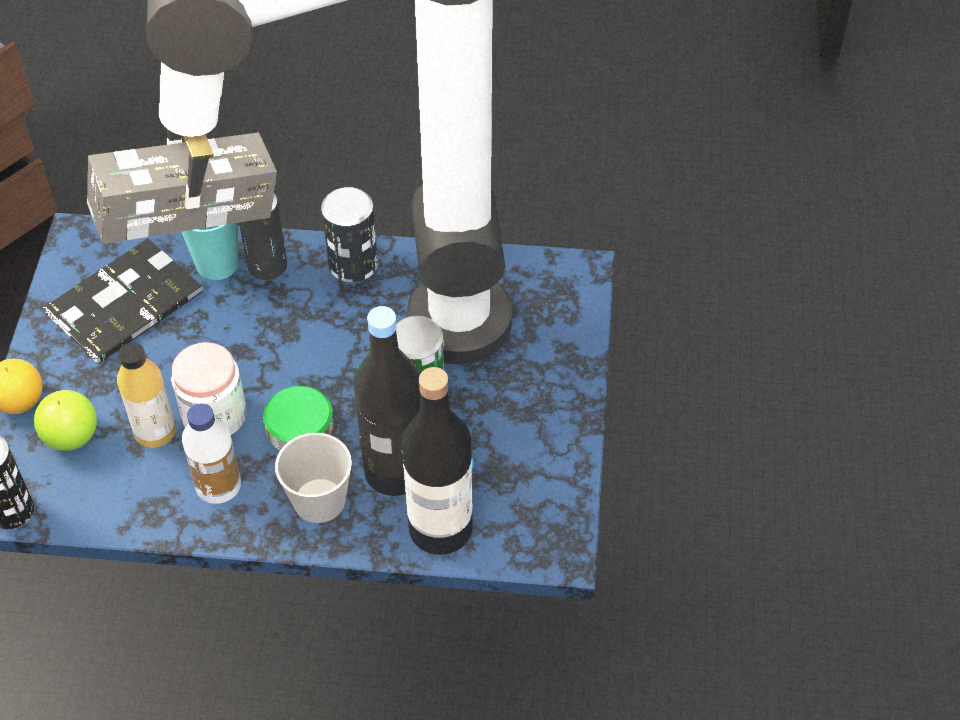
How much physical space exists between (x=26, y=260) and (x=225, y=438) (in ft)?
4.312

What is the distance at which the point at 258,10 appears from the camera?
156.0 cm

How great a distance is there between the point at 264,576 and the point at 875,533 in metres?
1.011

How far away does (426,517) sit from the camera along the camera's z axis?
1.792 metres

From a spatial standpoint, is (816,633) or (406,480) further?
(816,633)

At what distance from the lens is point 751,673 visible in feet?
8.101

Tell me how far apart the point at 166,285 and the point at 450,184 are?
49.3 centimetres

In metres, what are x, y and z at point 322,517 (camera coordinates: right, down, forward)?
(-0.186, 0.186, 1.868)

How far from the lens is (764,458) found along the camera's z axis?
2707 mm

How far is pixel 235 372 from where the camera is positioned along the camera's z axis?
190.6 centimetres

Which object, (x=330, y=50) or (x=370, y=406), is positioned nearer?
(x=370, y=406)

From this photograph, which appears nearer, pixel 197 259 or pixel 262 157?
pixel 262 157

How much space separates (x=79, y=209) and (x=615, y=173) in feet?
3.430

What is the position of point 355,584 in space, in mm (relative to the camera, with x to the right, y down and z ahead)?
(-202, 365, 2566)

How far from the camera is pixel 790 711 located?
243.1cm

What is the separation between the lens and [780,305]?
9.533 ft

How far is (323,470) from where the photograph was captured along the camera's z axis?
1.903 meters

